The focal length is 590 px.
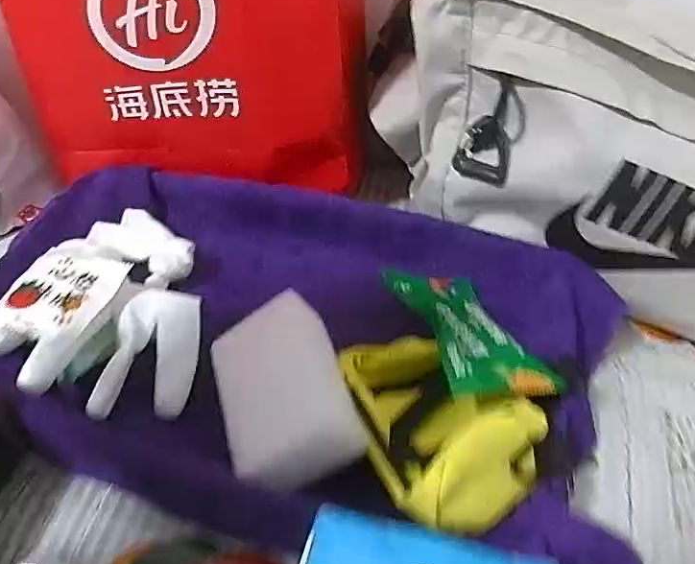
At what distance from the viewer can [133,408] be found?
0.276m

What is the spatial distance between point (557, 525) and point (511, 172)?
199 millimetres

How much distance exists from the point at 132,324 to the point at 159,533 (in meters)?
0.111

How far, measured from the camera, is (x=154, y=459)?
0.221 m

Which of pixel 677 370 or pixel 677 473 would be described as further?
pixel 677 370

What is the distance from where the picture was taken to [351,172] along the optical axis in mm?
406

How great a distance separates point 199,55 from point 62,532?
28.8 cm

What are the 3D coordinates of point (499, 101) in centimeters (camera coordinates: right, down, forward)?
(9.0, -10.7, 32.6)

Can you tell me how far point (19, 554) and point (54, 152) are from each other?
1.030 ft

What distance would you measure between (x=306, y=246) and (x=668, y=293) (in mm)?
229

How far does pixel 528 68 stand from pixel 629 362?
174 mm

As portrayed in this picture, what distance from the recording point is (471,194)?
1.137 feet

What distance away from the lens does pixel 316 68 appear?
35.0cm

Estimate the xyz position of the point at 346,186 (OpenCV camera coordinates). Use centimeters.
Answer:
(0.1, -6.6, 40.4)

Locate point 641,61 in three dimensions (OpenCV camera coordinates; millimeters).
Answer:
(172, -134, 295)

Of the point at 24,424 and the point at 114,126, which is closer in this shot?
the point at 24,424

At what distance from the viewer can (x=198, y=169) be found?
0.401 metres

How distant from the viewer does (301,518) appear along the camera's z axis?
0.207 meters

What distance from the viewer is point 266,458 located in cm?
22.4

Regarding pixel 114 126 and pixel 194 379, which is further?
pixel 114 126

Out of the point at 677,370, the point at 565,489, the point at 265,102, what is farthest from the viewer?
the point at 265,102

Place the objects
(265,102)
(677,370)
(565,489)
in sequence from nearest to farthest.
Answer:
(565,489) < (677,370) < (265,102)

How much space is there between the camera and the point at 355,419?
9.13 inches
